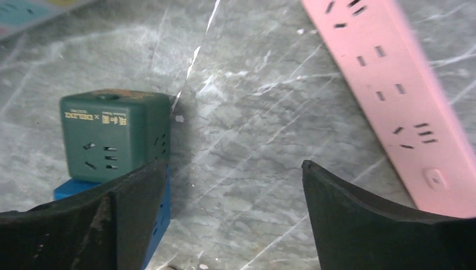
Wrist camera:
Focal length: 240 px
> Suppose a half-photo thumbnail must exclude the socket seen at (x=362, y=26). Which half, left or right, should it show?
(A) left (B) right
A
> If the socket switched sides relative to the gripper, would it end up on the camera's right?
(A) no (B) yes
A
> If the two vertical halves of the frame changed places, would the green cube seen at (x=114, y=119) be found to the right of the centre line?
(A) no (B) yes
B
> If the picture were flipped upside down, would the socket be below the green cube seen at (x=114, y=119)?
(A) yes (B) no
A
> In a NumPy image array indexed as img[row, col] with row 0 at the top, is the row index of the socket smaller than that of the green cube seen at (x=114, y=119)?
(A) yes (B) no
A
